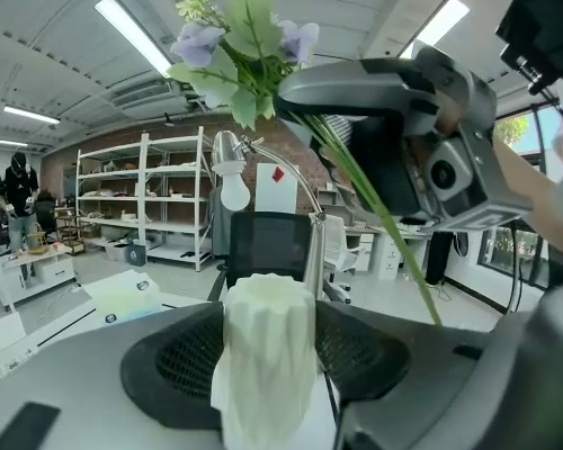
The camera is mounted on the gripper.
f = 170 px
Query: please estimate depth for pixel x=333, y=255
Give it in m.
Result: I'd say 1.665 m.
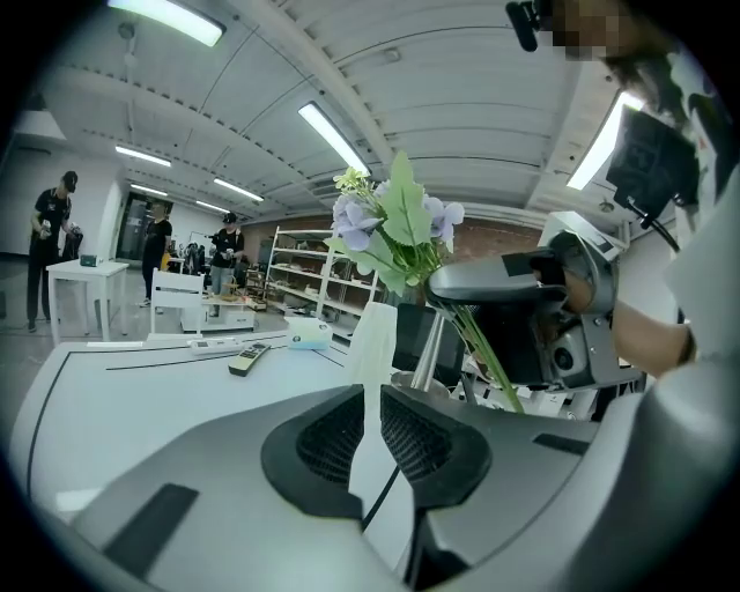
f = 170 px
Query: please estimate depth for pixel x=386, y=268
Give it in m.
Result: I'd say 0.154 m.
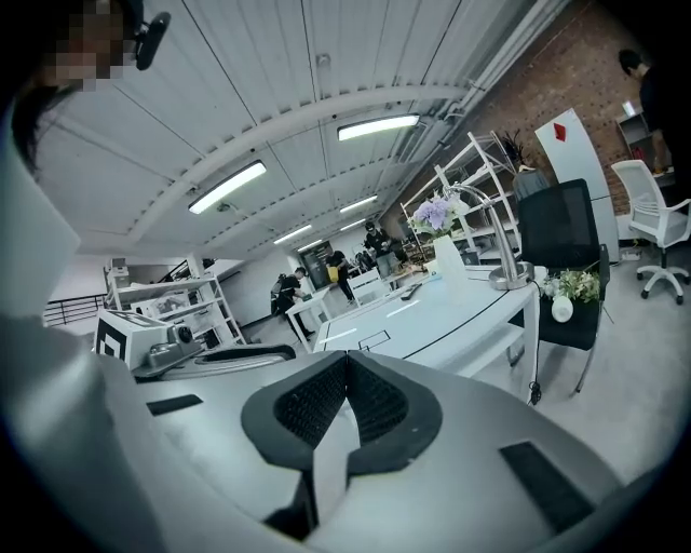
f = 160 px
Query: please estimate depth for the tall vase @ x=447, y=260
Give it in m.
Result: I'd say 0.424 m.
